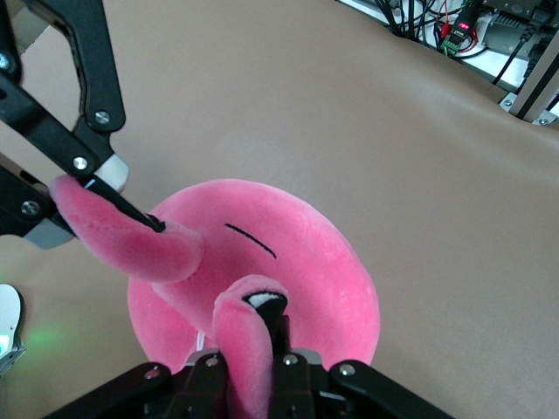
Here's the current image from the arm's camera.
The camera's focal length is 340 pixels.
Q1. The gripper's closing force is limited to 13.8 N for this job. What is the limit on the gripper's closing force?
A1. 13.8 N

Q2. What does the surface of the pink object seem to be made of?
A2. It seems to be made of soft, fuzzy plush fabric.

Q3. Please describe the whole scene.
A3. A pink plush toy rests on a plain beige surface, with black gripper parts holding or touching it from the left and from below. Cables and electronic equipment are visible in the top right corner, and part of a white device shows at the left edge.

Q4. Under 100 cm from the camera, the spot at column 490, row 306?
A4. yep

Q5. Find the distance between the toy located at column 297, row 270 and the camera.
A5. approx. 17.8 cm

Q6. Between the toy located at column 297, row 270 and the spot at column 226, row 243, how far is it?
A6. approx. 4.1 cm

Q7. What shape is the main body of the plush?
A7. Its main body is rounded, almost like a ball.

